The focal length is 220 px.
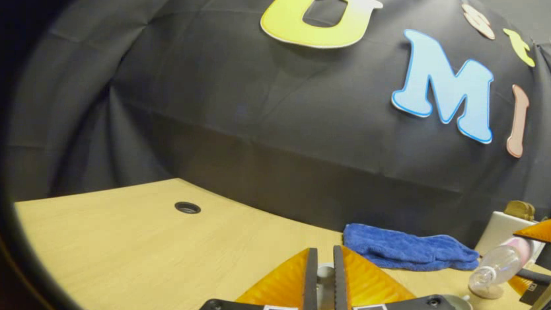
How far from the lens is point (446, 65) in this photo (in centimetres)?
43.1

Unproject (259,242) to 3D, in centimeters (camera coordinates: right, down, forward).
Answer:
(-3.4, 17.6, 35.1)

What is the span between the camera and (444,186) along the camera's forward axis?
1.412 ft

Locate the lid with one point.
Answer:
[325,283]

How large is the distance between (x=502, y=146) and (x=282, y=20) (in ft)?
2.728

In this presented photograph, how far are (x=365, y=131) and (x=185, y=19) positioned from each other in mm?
734

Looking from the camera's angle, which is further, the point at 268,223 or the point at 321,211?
the point at 321,211

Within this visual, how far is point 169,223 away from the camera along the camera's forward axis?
1.045 feet

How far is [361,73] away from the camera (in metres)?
0.484

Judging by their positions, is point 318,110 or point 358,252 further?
point 318,110

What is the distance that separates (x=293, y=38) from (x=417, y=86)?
37.2cm

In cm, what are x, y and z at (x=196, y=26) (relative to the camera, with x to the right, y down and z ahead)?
(-28.8, -46.6, 53.7)

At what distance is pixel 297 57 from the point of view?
50.5 centimetres

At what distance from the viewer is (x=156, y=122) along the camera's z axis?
554 mm

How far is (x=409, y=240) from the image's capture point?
40.0 cm

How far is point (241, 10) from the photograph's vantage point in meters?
0.518

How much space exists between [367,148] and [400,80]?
0.789 feet
